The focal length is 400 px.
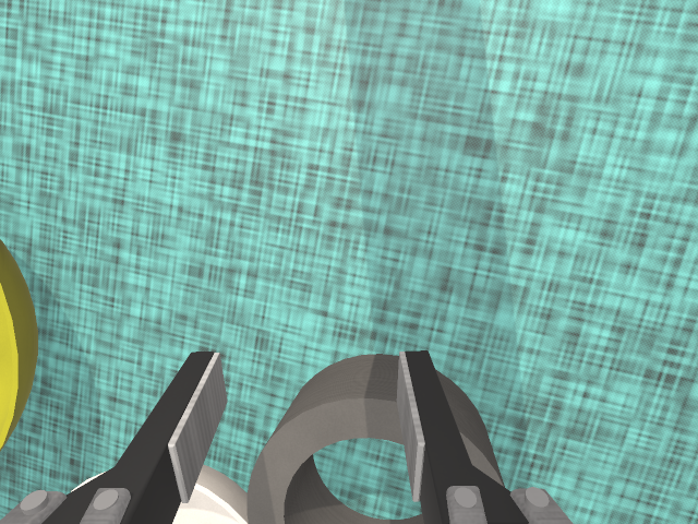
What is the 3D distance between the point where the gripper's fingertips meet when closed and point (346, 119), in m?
0.119

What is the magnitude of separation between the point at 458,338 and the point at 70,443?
0.238 m

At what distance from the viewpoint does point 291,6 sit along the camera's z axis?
0.186 meters

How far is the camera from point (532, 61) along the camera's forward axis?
6.79 inches

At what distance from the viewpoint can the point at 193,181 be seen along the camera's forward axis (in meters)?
0.205

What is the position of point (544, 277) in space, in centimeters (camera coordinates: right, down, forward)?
(9.0, 0.7, 18.4)

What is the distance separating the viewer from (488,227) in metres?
0.185

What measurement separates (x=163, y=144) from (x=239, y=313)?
0.314 feet

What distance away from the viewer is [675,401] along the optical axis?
0.596 feet

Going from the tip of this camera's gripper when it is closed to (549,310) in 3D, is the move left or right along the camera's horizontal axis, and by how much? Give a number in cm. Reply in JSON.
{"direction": "right", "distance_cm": 10.7}

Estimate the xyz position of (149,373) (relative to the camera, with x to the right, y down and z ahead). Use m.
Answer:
(-0.112, 0.063, 0.225)

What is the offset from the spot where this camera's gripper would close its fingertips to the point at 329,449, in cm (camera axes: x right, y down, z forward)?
(0.3, 6.0, 7.3)

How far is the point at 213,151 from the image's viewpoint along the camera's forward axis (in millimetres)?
201

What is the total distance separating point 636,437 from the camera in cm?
18.7

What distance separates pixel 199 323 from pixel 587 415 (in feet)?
0.656

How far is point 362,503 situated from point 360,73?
0.719 feet

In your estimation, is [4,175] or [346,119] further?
[4,175]

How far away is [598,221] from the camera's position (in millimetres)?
177

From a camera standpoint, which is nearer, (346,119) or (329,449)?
(346,119)

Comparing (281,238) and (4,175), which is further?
(4,175)

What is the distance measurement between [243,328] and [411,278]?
9.2 centimetres

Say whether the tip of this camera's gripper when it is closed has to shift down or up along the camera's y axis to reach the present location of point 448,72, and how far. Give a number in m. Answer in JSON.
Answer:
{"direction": "up", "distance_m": 0.125}

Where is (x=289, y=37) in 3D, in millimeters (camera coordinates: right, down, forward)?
(-28, -106, 188)

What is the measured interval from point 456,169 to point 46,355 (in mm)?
253

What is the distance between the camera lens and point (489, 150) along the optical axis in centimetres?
18.0
